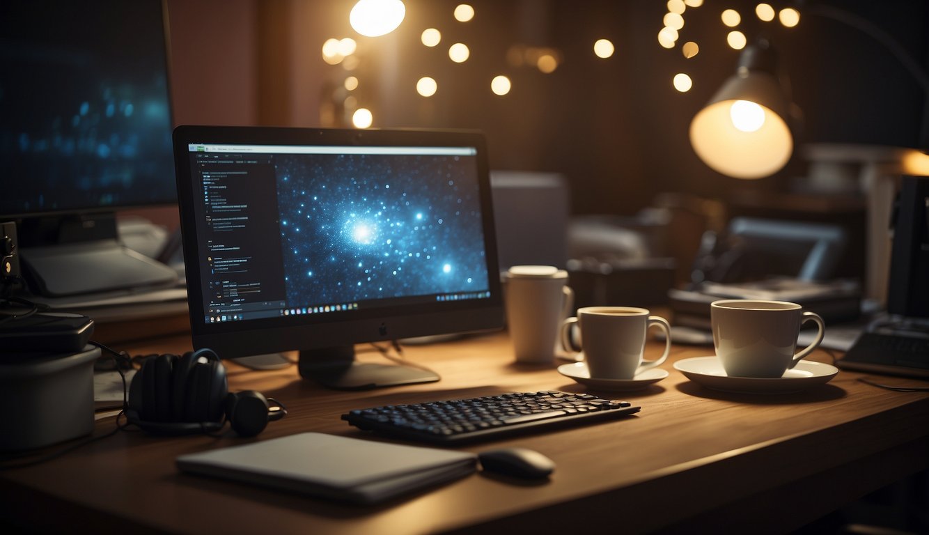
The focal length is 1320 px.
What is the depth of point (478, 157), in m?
1.63
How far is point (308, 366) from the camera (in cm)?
156.6
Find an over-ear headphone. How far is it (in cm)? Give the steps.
Position in the image: (194, 398)
Edges: (129, 387), (285, 414)
Apparent span = √((285 − 129)² + (414 − 387)²) = 158 px
Physical span ≈ 15.5 cm
Depth = focal length × physical span ÷ apparent span = 1320 × 15.5 ÷ 158 = 129.5 cm
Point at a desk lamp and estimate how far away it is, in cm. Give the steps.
Position in the image: (746, 120)
Edges: (732, 175), (767, 41)
Apparent span = √((767 − 732)² + (175 − 41)²) = 138 px
Physical span ≈ 19.5 cm
Depth = focal length × physical span ÷ apparent span = 1320 × 19.5 ÷ 138 = 186.5 cm
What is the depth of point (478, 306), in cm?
160.9
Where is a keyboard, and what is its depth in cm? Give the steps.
Position in the image: (487, 415)
Edges: (342, 418), (640, 407)
Apparent span = √((640 − 342)² + (418 − 407)²) = 298 px
Physical span ≈ 29.5 cm
Depth = focal length × physical span ÷ apparent span = 1320 × 29.5 ÷ 298 = 130.7 cm
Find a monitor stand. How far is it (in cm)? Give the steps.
Position in the image: (354, 372)
Edges: (298, 364), (437, 379)
Apparent span = √((437 − 298)² + (379 − 364)²) = 140 px
Physical span ≈ 16.6 cm
Depth = focal length × physical span ÷ apparent span = 1320 × 16.6 ÷ 140 = 156.5 cm
